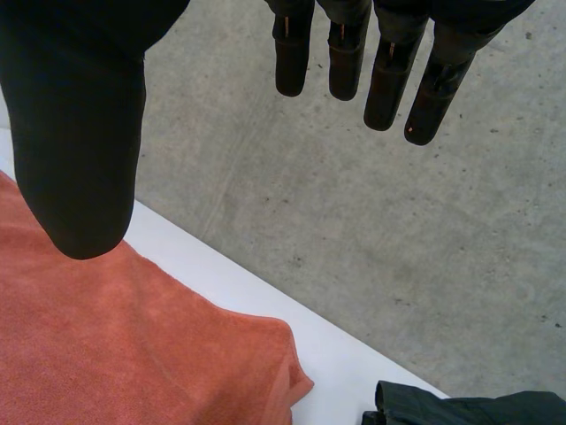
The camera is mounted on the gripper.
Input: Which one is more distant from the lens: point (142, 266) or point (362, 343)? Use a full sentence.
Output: Between point (142, 266) and point (362, 343), the object deeper in the scene is point (362, 343).
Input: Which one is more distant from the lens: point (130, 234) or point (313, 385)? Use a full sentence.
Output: Between point (130, 234) and point (313, 385), the object deeper in the scene is point (130, 234).
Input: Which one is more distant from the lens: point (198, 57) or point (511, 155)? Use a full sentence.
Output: Between point (198, 57) and point (511, 155), the object deeper in the scene is point (198, 57).
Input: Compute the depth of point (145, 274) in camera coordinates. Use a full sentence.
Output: The camera sees point (145, 274) at a depth of 21.1 in.
